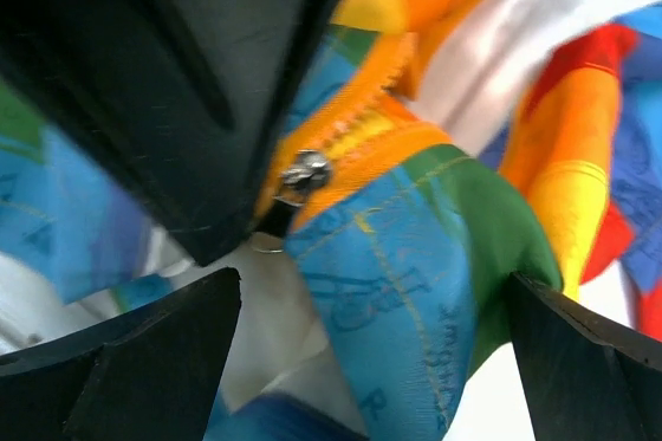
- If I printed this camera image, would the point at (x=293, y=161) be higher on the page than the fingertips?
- Yes.
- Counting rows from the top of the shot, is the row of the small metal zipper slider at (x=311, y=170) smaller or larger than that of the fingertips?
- Smaller.
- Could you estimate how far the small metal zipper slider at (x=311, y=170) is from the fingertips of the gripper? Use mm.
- About 52 mm.
